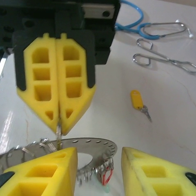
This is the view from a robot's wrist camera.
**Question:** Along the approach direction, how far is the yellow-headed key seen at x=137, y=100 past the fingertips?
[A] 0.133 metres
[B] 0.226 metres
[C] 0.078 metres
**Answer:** [B]

